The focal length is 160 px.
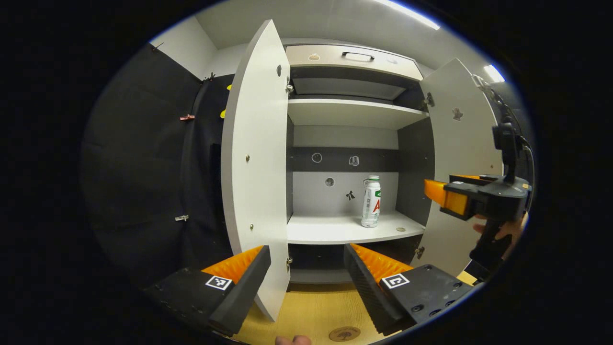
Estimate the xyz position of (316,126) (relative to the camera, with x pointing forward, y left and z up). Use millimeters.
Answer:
(672, -51, 251)

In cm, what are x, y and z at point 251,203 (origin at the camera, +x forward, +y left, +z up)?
(19.5, 7.3, -4.4)

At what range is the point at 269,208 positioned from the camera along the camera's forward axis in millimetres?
271

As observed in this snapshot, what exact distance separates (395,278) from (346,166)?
2.076 ft

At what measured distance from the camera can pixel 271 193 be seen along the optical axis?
0.921 ft

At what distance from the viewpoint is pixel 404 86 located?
0.42 metres

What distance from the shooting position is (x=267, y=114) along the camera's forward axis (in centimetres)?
24.9

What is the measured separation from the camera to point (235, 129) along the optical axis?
0.15 m

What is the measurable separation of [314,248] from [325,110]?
681mm

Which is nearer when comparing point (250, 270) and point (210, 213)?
point (250, 270)

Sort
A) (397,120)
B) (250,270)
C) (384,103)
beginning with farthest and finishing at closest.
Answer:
(384,103) > (397,120) > (250,270)

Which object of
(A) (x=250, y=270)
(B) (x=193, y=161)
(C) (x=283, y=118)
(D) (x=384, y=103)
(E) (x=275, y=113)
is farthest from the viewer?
(B) (x=193, y=161)

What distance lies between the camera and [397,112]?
1.390ft

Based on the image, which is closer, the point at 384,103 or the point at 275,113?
the point at 275,113

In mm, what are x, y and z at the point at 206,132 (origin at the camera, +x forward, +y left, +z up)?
(821, 651, 313)

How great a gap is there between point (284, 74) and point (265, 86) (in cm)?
18.3

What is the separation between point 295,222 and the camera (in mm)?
569

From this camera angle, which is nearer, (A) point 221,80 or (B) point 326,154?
(B) point 326,154

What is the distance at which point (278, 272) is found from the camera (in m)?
0.30

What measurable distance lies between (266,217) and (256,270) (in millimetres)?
154

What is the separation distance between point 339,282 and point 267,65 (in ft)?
2.43

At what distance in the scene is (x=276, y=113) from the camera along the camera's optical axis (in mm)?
301

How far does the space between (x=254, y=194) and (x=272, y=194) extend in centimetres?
8.4
